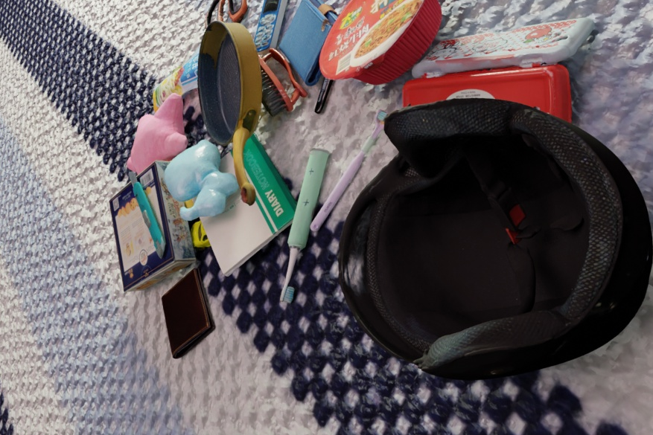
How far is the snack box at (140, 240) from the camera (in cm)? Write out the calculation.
Opposite edges: (136, 175), (161, 279)
Real size ≈ 18.8 cm
Size in the image = √((161 - 136)² + (279 - 175)²) = 107 px
Focal length ≈ 680 px
Depth = focal length · real size / size in the image = 680 · 18.8 / 107 = 119.5 cm
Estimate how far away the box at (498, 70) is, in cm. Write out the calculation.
Opposite edges: (403, 86), (572, 103)
Real size ≈ 19.2 cm
Size in the image = √((572 - 403)² + (103 - 86)²) = 170 px
Depth = focal length · real size / size in the image = 680 · 19.2 / 170 = 76.8 cm
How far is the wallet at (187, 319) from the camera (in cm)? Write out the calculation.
Opposite edges: (197, 268), (175, 358)
Real size ≈ 15.1 cm
Size in the image = √((197 - 175)² + (358 - 268)²) = 93 px
Depth = focal length · real size / size in the image = 680 · 15.1 / 93 = 110.4 cm
